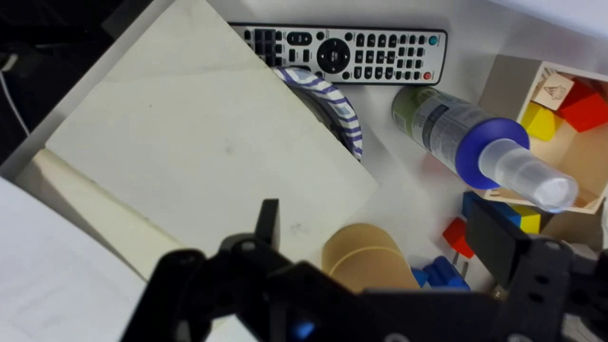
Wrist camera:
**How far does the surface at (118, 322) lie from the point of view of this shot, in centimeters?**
35.1 centimeters

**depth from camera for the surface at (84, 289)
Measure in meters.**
0.331 meters

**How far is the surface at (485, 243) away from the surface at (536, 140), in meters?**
0.322 meters

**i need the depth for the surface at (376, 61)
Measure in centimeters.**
31.5 centimeters

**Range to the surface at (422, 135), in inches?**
12.1 inches

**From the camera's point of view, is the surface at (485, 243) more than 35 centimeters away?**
no

